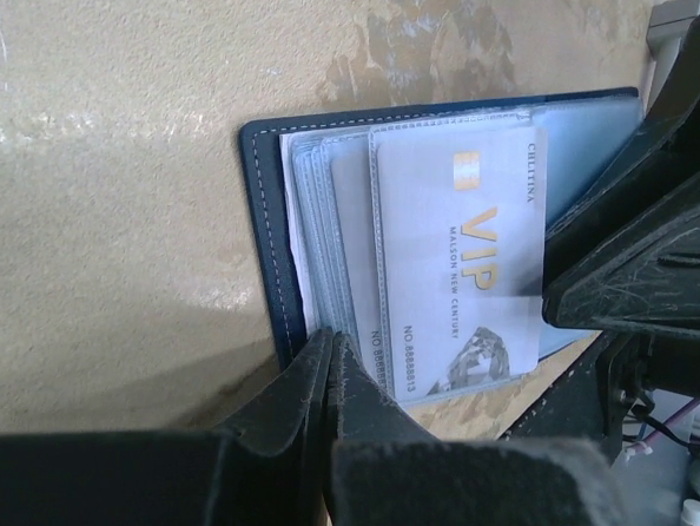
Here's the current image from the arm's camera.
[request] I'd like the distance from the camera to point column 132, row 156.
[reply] 0.109 m
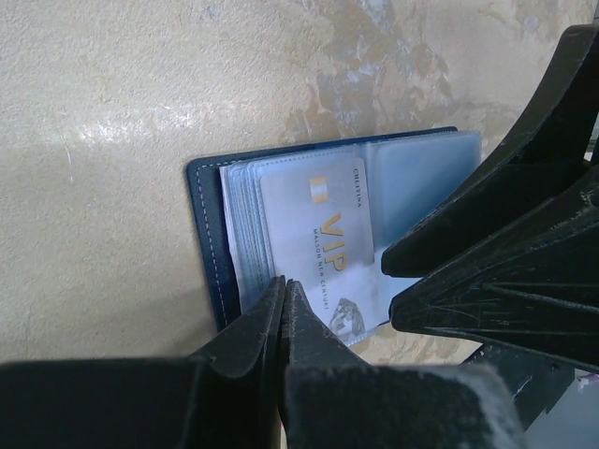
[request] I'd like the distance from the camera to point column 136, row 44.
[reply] 0.123 m
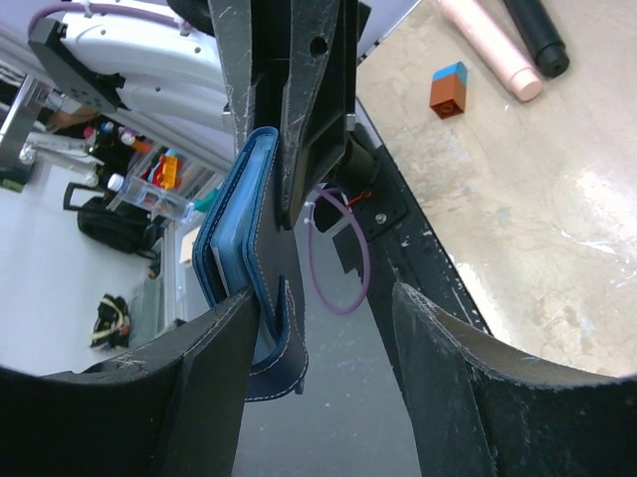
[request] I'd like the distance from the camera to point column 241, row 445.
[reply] 0.547 m
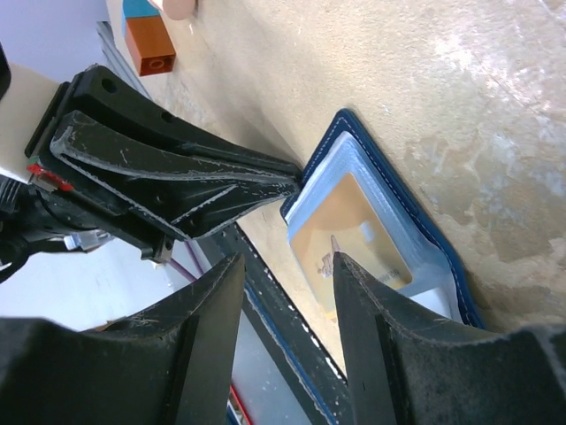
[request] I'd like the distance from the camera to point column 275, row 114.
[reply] 0.211 m
